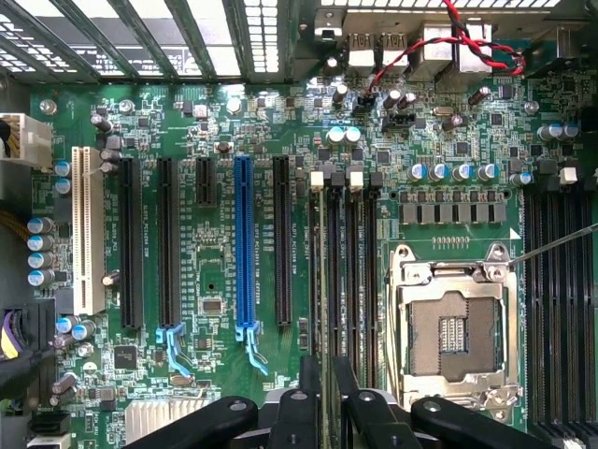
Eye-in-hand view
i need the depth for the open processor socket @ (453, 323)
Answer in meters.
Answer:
0.207 m, roughly.
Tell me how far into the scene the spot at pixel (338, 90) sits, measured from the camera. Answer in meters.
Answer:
Looks like 0.196 m.
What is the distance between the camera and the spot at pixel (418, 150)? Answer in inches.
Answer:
Looks like 8.2 in.
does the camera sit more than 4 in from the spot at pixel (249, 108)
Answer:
yep
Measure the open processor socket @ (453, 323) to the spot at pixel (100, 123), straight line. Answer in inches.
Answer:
Estimated: 8.7 in.
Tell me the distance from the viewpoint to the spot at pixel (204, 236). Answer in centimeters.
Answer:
About 20.3 cm.
